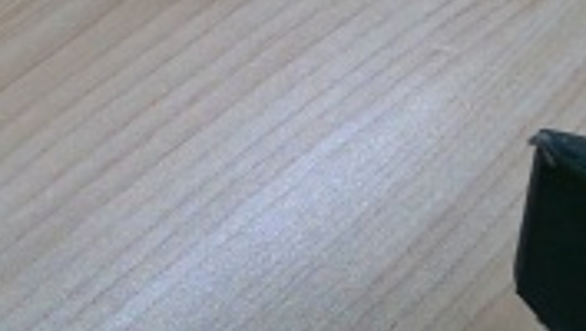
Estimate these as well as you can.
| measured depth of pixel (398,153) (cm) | 15.2 |
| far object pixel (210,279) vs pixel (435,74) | pixel (435,74) |
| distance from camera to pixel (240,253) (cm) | 13.6 |
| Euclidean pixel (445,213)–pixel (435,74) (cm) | 3.6 |
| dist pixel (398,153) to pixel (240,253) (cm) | 4.0 |
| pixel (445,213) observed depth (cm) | 14.4 |
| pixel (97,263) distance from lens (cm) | 13.3 |
